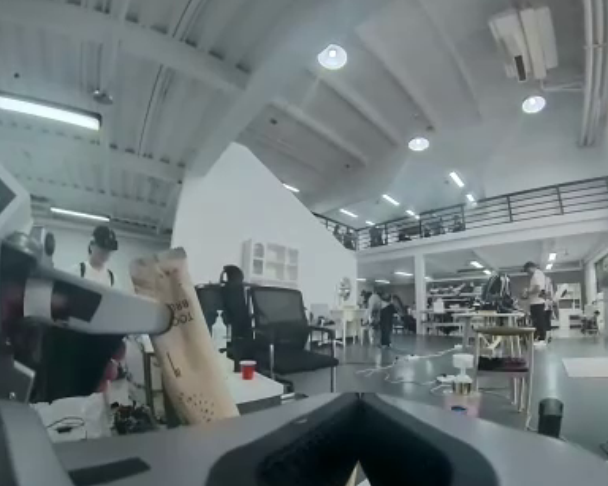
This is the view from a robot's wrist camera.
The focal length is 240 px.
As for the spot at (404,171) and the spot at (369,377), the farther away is the spot at (404,171).
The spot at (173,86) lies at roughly 2.0 meters from the camera.
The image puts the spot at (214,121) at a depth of 2.2 meters.
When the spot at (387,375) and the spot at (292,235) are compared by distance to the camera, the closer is the spot at (387,375).
